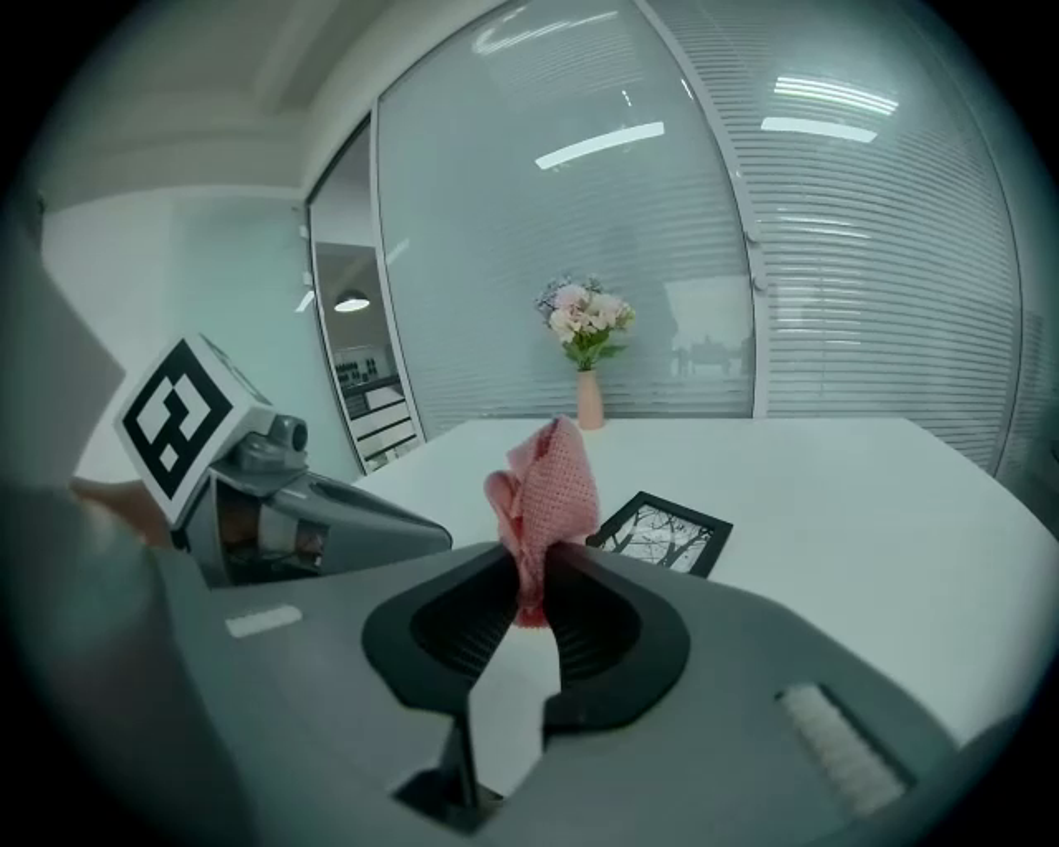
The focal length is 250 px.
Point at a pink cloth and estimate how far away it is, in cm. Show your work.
Position in the image: (541, 492)
Opposite edges: (498, 534), (598, 510)
Size in pixels = √((598 − 498)² + (534 − 510)²) = 103 px
True size ≈ 4.4 cm
Distance = focal length × true size / size in pixels = 250 × 4.4 / 103 = 10.7 cm
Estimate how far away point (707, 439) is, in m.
0.391
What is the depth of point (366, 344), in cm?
164.3
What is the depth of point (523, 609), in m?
0.098
